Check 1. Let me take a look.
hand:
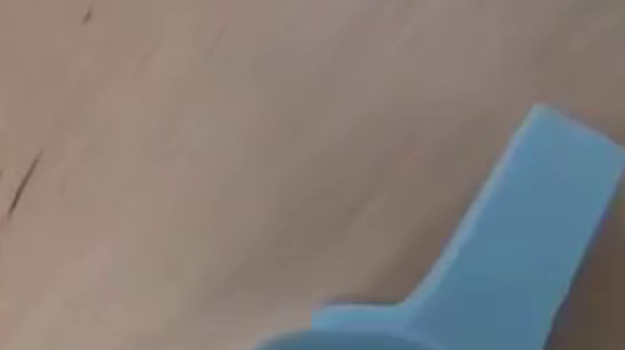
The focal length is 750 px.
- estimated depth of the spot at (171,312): 12.4cm.
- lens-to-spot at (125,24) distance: 11.5cm.
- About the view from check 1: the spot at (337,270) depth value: 11.3cm.
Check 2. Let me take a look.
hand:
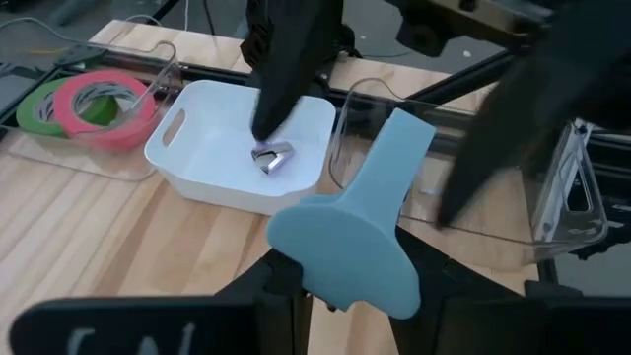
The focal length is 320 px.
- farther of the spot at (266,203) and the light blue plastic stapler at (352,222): The spot at (266,203).
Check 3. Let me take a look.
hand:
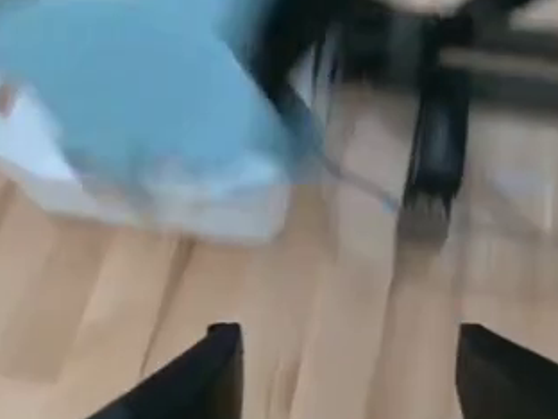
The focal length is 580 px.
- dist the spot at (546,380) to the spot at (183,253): 32.0cm.
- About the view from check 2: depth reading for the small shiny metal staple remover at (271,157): 42.9cm.
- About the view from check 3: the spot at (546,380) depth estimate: 7.8cm.
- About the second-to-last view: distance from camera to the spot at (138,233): 37.6cm.
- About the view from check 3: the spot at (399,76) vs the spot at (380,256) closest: The spot at (380,256).
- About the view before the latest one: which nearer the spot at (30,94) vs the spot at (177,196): The spot at (177,196).
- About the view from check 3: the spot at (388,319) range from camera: 35.3cm.
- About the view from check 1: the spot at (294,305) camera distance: 11.6cm.
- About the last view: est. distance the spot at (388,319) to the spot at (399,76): 19.2cm.
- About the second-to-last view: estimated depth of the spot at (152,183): 41.4cm.
